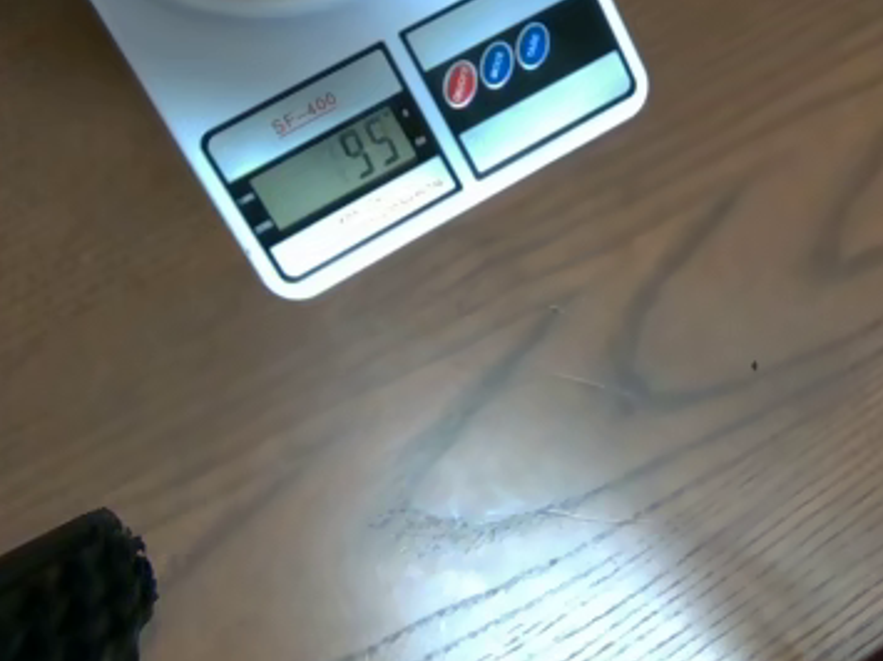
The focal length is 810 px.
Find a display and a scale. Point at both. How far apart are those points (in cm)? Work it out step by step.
Display: at (351, 160), depth ≈ 27.0 cm
Scale: at (366, 110), depth ≈ 26.8 cm
Gap in the image plane ≈ 1.7 cm
Depth gap = 27.0 - 26.8 = 0.2 cm
Distance = sqrt(gap in the image plane^2 + depth gap^2) = sqrt(1.7^2 + 0.2^2) = 1.7 cm
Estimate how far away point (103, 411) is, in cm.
27.3
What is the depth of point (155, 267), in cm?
27.5
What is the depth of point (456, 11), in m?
0.271
